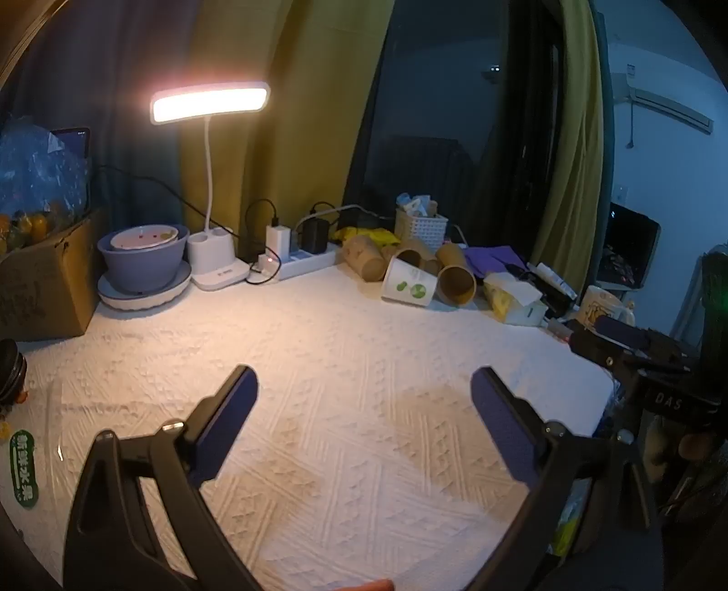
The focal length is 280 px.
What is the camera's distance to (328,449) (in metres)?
0.207

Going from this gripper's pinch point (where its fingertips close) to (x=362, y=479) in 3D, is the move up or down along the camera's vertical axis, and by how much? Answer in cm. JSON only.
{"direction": "down", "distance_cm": 11.1}

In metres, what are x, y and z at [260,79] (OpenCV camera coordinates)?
(-0.168, -0.354, 0.335)

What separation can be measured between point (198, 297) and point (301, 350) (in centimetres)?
20.2

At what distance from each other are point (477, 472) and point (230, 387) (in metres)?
0.222

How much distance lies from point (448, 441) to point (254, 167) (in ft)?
1.681

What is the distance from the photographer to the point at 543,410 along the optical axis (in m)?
0.262

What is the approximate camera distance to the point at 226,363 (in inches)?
10.72

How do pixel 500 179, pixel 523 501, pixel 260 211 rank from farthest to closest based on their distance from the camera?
pixel 500 179
pixel 260 211
pixel 523 501

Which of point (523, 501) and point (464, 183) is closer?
point (523, 501)

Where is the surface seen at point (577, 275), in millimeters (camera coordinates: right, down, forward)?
(925, -82, 939)

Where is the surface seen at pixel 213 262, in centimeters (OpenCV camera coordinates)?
(-25.8, -5.6, 43.1)

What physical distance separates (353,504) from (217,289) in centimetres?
37.6

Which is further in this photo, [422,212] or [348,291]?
[422,212]

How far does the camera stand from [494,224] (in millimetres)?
1138

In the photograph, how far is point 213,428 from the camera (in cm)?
6.8

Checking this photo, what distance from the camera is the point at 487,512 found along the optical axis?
15.7 cm

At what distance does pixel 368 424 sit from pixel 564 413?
24.7 cm

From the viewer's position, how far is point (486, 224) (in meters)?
1.179

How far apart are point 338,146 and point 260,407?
483 millimetres

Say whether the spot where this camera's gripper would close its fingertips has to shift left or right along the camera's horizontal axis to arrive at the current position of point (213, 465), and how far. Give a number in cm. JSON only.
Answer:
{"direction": "left", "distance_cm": 4.5}

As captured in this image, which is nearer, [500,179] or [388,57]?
[388,57]

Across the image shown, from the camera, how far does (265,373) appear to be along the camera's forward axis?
27.4 cm

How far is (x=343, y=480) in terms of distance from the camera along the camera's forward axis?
0.596 ft

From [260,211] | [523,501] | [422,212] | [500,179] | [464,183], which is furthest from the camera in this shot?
[500,179]

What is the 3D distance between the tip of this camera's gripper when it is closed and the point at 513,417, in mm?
75

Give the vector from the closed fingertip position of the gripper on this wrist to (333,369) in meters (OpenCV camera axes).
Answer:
(-0.032, 0.048, 0.169)
